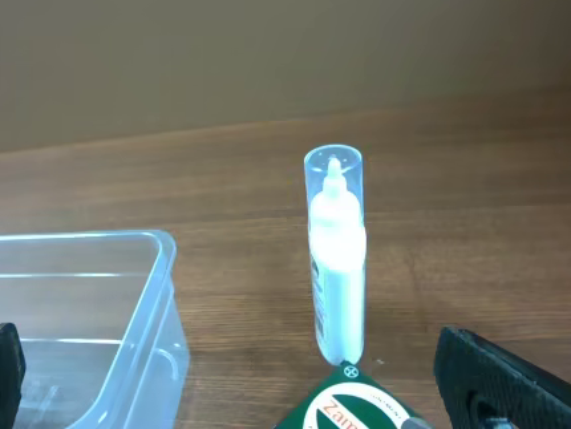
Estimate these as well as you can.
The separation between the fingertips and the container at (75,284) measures 0.235 m.
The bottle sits 0.133 m from the gripper's fingertips.
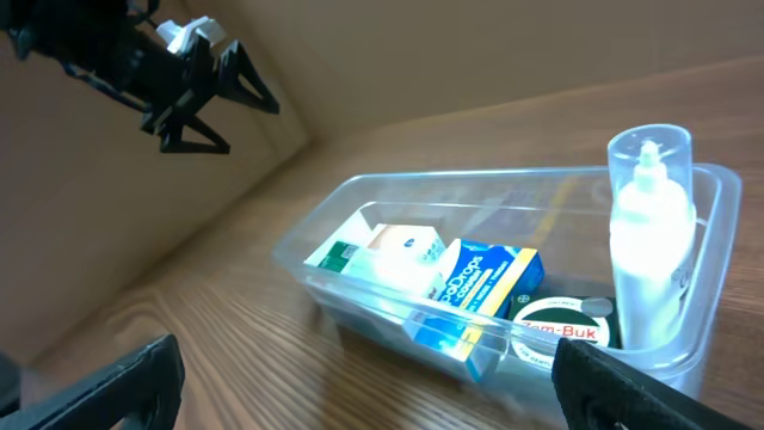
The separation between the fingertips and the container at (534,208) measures 0.229 m.
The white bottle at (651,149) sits 0.145 m from the gripper's fingertips.
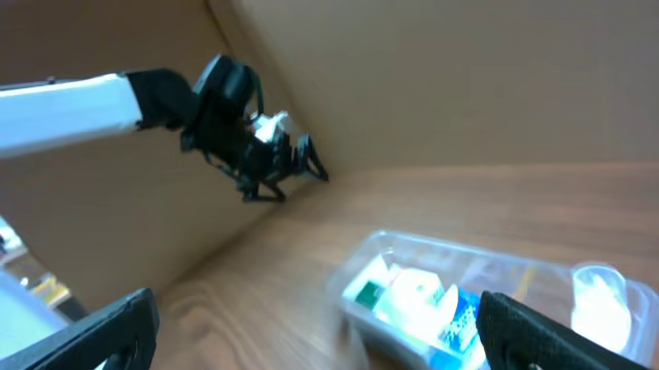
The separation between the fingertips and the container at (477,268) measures 0.397 m.
